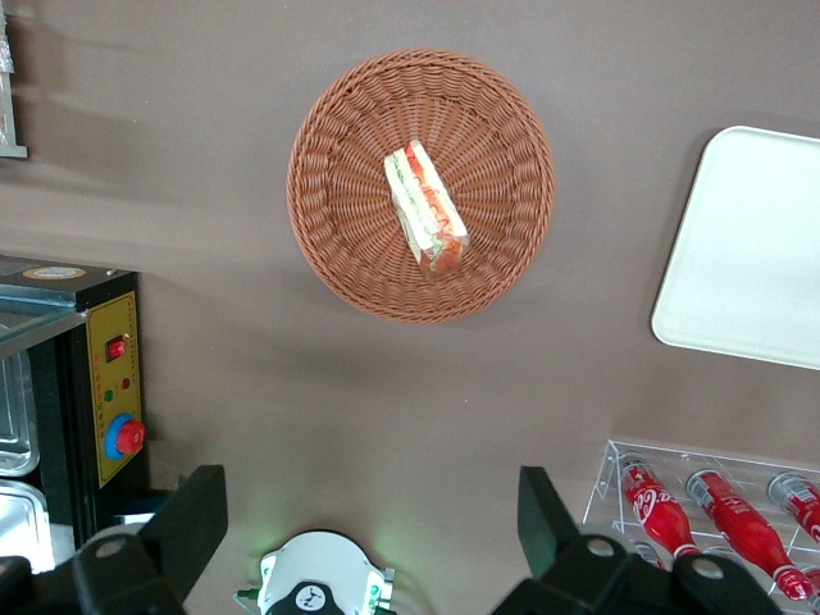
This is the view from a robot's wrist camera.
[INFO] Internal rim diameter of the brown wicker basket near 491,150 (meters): 0.28
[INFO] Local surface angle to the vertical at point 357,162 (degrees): 87
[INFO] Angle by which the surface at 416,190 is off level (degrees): 48
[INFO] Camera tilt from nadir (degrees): 16
